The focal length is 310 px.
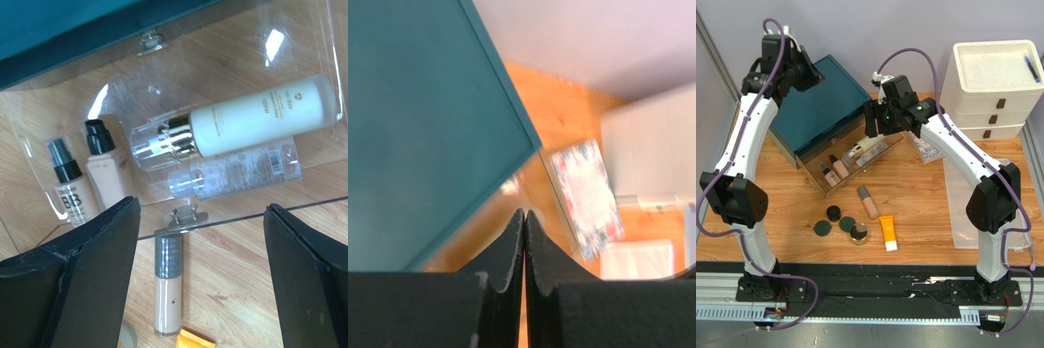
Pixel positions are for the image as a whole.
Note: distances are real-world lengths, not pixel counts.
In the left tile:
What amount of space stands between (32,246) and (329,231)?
0.375m

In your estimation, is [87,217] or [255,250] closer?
[87,217]

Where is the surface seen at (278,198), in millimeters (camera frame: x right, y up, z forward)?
(114, -27, 328)

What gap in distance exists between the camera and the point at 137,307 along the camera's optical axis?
15.45 inches

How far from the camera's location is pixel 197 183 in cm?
27.8

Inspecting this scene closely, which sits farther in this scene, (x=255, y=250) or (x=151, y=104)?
(x=151, y=104)

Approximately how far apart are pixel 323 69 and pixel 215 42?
11.9 cm

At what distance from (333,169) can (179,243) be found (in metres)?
0.184

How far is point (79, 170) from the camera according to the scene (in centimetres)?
31.8

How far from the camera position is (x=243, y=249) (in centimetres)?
34.6

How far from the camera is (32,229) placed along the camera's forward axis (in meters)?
0.433

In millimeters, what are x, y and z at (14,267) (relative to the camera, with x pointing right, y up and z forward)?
(-38, -22, 78)

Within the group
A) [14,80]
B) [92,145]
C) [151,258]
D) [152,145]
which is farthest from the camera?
[151,258]

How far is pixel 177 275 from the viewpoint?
350mm

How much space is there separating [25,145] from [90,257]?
0.381 metres

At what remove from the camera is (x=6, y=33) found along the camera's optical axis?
23.2 cm

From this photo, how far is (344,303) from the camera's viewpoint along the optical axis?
61mm
